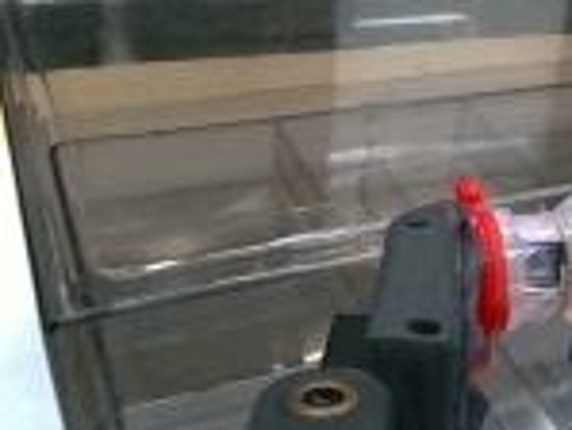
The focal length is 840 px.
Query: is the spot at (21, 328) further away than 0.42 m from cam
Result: no
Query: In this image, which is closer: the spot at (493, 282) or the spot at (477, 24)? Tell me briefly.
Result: The spot at (493, 282), it seems.
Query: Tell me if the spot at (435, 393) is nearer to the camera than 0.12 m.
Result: yes
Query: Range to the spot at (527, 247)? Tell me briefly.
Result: Roughly 0.099 m from the viewpoint.
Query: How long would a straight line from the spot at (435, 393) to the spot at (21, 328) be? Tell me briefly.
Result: approx 0.230 m
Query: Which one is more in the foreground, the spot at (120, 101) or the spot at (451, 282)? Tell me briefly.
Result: The spot at (451, 282) is closer to the camera.
